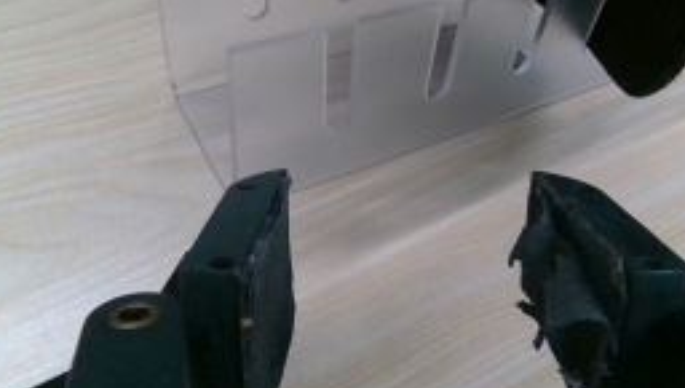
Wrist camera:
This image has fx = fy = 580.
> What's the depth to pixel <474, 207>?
218mm.
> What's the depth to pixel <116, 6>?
274mm.
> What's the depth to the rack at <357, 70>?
180mm.
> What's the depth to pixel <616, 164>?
241mm.
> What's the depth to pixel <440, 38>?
195mm.
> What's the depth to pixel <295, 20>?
230mm.
